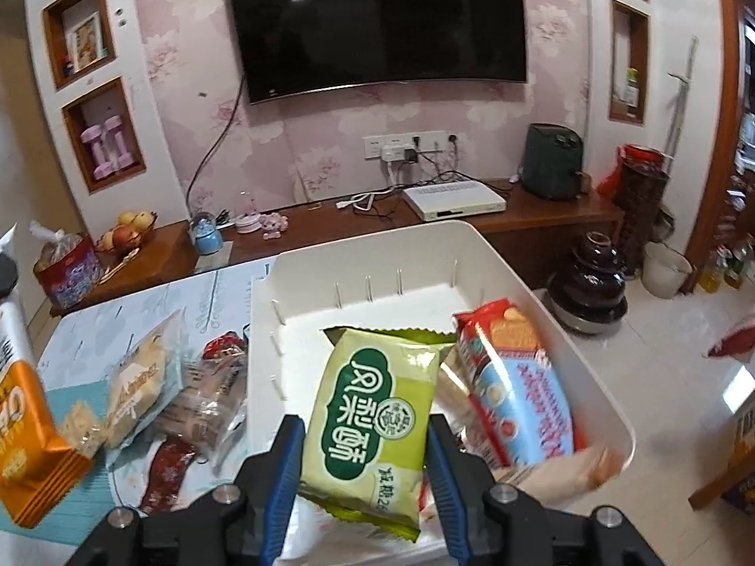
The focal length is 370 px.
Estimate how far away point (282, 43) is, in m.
0.94
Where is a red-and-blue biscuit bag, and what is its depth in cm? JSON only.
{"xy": [519, 401], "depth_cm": 24.9}
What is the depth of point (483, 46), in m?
1.02
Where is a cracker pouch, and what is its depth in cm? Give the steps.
Pixel: (363, 455)
Opposite edges: (311, 417), (425, 437)
Apparent span = √((425 − 311)² + (437 − 417)²) = 116 px
Real span ≈ 3.7 cm
Distance from the camera = focal length × real span / apparent span = 370 × 3.7 / 116 = 11.8 cm
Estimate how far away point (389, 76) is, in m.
1.08
